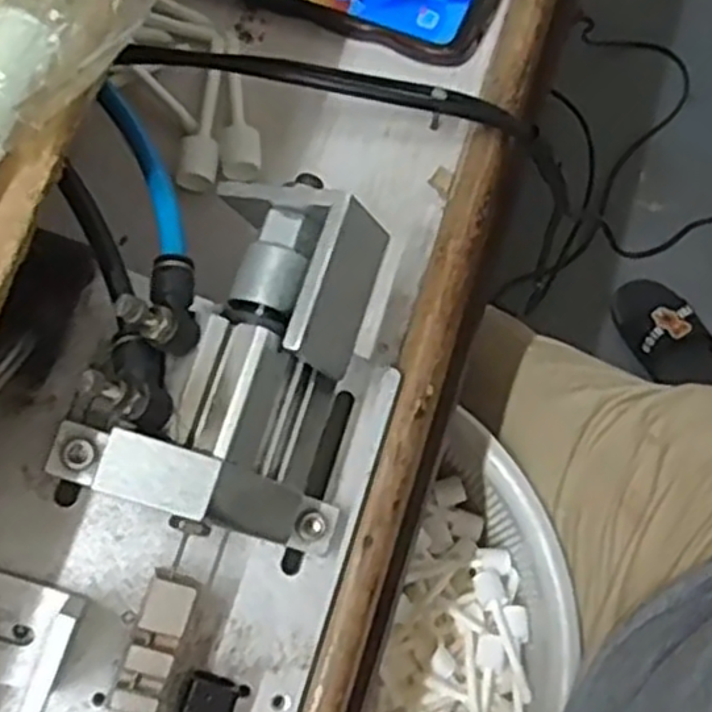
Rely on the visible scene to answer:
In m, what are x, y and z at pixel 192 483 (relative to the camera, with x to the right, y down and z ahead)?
(-0.051, 0.040, 0.282)

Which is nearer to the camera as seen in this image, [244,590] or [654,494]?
[244,590]

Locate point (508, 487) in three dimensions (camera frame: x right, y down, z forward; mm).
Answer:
(96, 82, 548)

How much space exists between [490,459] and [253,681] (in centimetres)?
24.8

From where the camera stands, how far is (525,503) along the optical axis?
0.543 metres

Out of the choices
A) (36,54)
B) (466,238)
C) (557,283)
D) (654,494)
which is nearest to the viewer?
(36,54)

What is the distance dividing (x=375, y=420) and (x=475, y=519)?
260 mm

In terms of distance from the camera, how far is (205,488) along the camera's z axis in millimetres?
284

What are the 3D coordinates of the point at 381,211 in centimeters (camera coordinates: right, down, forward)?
(1.2, -6.8, 41.0)

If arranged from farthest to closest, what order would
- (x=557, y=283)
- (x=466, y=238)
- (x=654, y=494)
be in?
(x=557, y=283) → (x=654, y=494) → (x=466, y=238)

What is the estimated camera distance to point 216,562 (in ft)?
1.153

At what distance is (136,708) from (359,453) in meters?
0.127

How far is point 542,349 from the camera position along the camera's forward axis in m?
0.606

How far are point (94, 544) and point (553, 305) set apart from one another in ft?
2.796

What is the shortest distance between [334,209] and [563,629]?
1.103ft

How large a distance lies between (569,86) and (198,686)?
100.0cm

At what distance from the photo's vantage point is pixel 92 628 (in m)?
0.334

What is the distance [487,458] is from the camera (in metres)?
0.552

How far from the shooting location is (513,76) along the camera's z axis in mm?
418

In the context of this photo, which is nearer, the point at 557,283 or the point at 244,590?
the point at 244,590

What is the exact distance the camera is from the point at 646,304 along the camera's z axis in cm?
108.9

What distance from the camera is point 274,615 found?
34.9 cm
